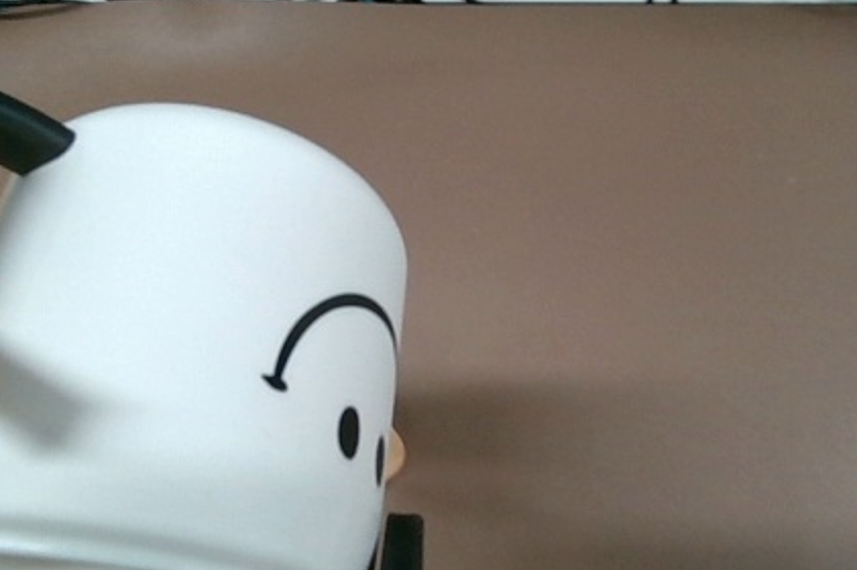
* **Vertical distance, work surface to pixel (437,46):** 0.0 inches
